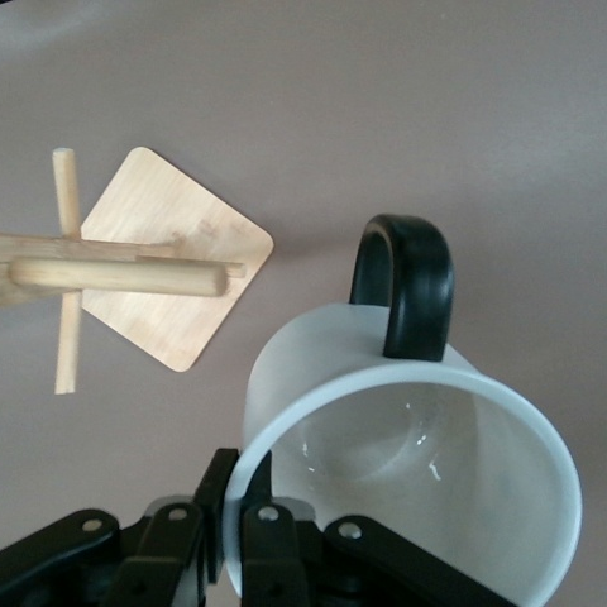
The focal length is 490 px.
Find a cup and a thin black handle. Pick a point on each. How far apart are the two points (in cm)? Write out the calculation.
Cup: pixel (380, 424), depth ≈ 20.3 cm
Thin black handle: pixel (405, 271), depth ≈ 12.3 cm
Offset in the image plane ≈ 5.9 cm
Depth offset = 20.3 − 12.3 = 8.0 cm
Straight-line distance = √(offset in the image plane² + depth offset²) = √(5.9² + 8.0²) = 9.9 cm
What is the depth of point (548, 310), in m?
0.48
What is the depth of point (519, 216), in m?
0.47
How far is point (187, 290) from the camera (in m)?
0.16
